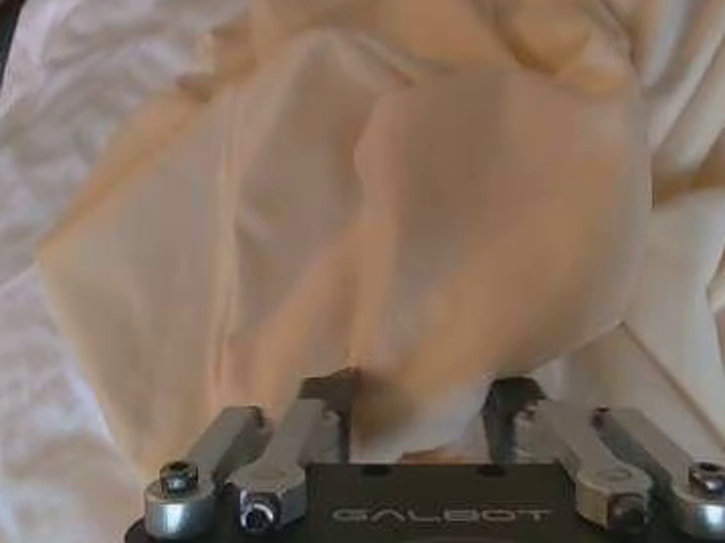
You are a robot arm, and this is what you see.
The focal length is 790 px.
How much greater is the camera distance to pixel (13, 394) than to pixel (685, 17) in inches? Just the number.
=> 9.9
Please identify which of pixel (55, 146) and pixel (27, 406) is nearest the camera.
=> pixel (27, 406)
Looking at this photo, what's the depth of pixel (51, 69) in inches? Just the number.
=> 28.9
Estimate the distance from the camera to pixel (73, 105). Use inches. Just the number.
=> 25.4
Pixel (27, 406) is how far from pixel (51, 69) in inches? Just the number.
=> 15.1
Give me the range from the camera to pixel (110, 65). Use inches. Just the number.
=> 25.3
What distance is there between pixel (110, 65) and pixel (73, 105) in inches? Just the number.
=> 1.8
